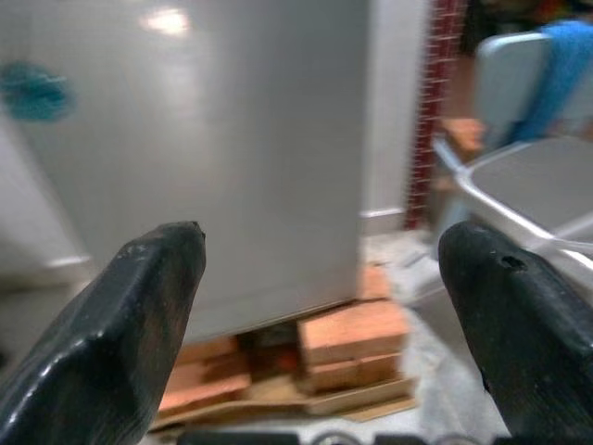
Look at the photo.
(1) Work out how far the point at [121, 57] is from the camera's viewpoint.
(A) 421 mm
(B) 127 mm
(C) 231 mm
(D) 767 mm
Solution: (A) 421 mm
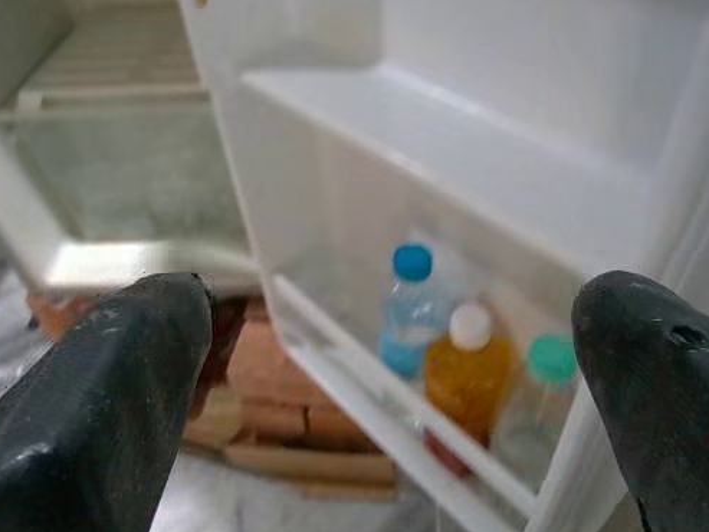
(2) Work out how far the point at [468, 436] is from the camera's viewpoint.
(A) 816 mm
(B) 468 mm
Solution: (B) 468 mm
